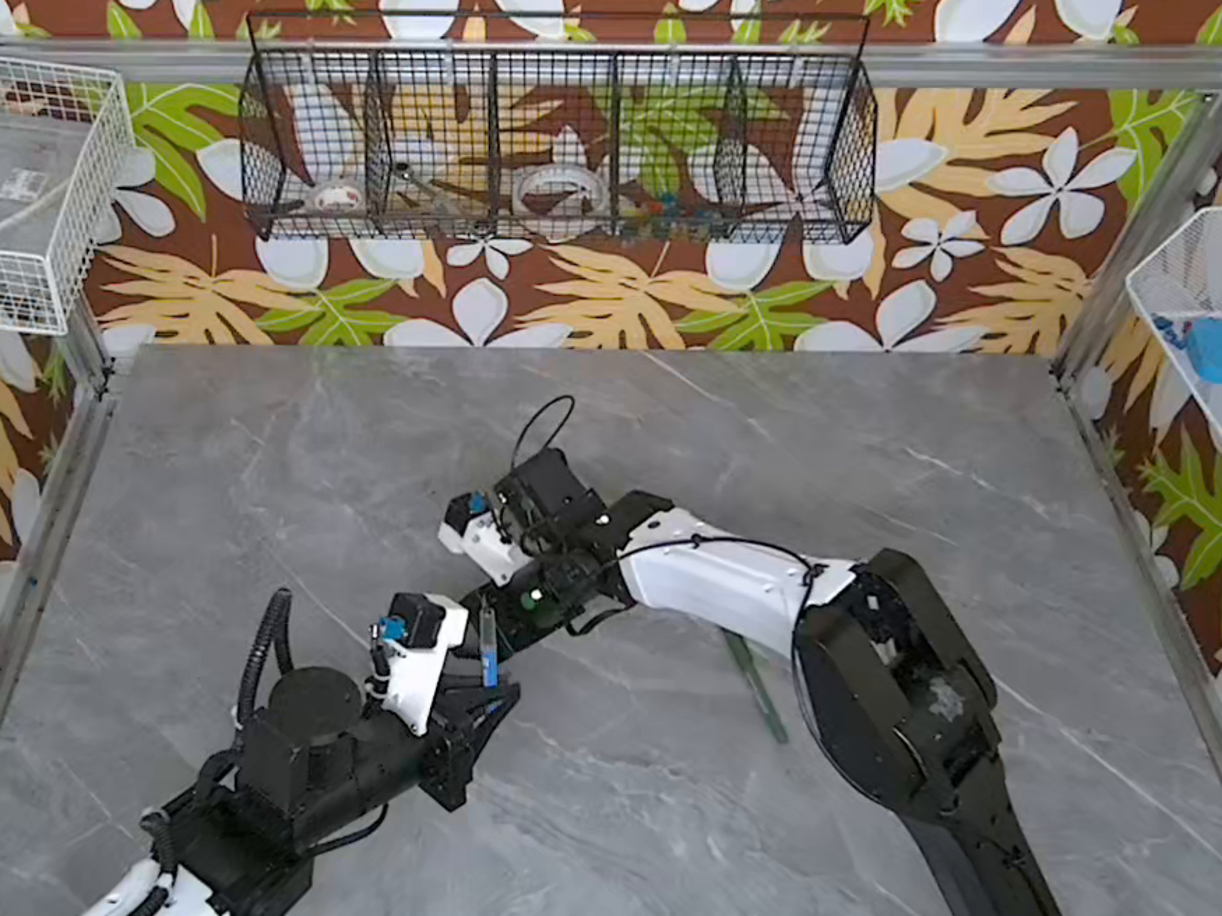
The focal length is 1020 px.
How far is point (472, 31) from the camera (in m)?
0.95
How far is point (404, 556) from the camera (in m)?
1.06
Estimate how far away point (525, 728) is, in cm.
94.2
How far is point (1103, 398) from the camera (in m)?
1.21
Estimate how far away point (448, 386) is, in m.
1.21
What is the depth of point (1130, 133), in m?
1.03
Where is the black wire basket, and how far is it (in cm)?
(636, 131), 99.5 cm
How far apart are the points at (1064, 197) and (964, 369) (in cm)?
22.9
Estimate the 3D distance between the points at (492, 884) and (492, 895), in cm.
0.9
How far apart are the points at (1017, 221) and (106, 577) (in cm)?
103.7
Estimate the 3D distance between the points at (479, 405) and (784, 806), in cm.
55.1
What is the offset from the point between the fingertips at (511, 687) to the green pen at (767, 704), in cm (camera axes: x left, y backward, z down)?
-23.4, -15.8, 5.0
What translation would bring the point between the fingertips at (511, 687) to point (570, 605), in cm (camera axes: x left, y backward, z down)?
-4.8, -7.3, -5.4
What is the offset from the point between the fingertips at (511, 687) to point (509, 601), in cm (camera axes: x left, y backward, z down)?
0.4, -10.5, -5.3
